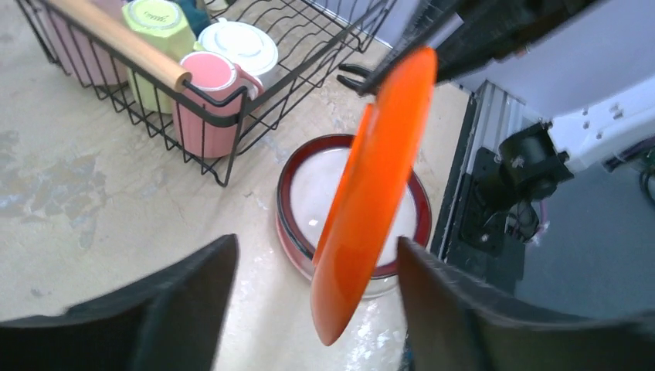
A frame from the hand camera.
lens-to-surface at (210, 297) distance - 11.5 cm.
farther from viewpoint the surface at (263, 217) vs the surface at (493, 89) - The surface at (493, 89).
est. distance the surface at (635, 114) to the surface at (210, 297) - 46.0 cm.
